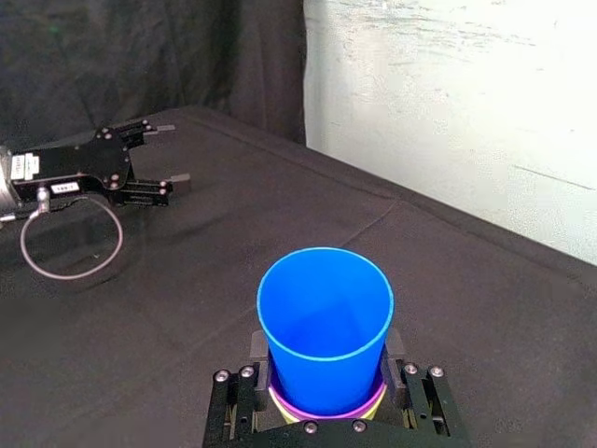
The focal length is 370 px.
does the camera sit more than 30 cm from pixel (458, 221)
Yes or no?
yes

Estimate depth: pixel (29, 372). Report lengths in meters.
0.291 m

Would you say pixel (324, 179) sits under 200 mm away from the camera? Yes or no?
no

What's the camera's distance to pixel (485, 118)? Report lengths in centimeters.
63.9 cm

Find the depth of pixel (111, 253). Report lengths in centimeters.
41.0 cm

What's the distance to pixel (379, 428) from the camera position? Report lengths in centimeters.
11.9 cm

